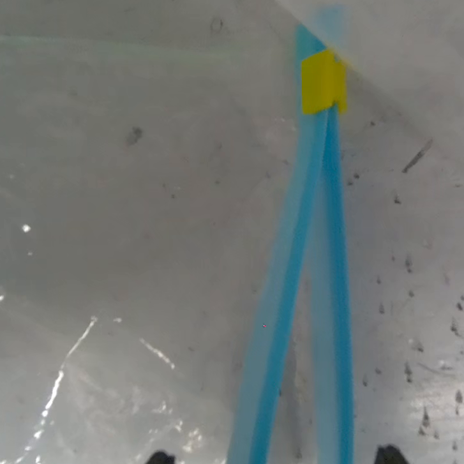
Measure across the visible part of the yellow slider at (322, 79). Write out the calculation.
Physical span ≈ 1.5 cm
Opposite edges: (322, 50), (324, 110)
Span in pixels = √((324 − 322)² + (110 − 50)²) = 60 px
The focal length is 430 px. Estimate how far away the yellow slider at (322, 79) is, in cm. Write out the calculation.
Depth = focal length × physical span ÷ span in pixels = 430 × 1.5 ÷ 60 = 10.8 cm
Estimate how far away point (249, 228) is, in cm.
12.6
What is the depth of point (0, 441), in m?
0.14
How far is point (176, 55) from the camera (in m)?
0.12
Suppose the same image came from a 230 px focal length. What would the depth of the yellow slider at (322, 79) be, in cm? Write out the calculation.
Depth = focal length × physical span ÷ span in pixels = 230 × 1.5 ÷ 60 = 5.8 cm
